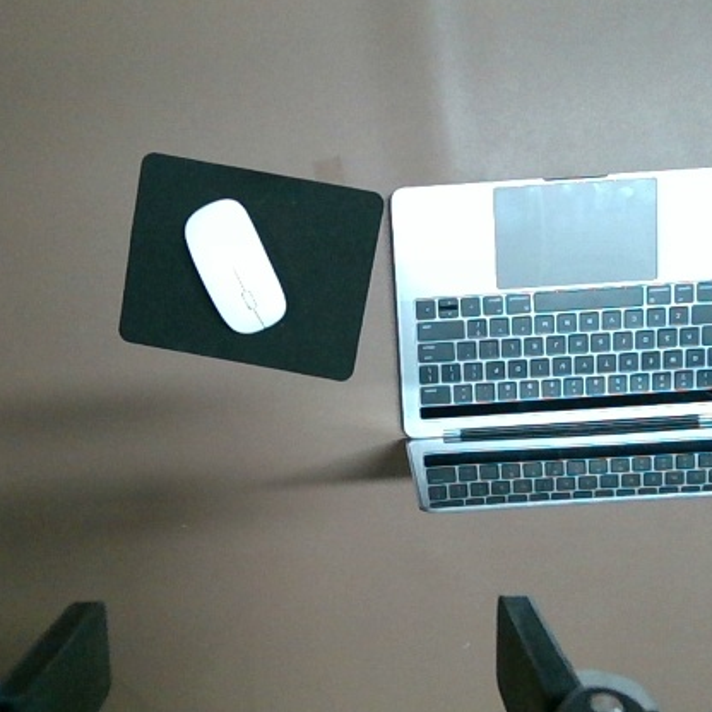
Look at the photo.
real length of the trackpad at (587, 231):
5.3 inches
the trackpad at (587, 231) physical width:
3.2 inches
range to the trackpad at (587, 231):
21.4 inches
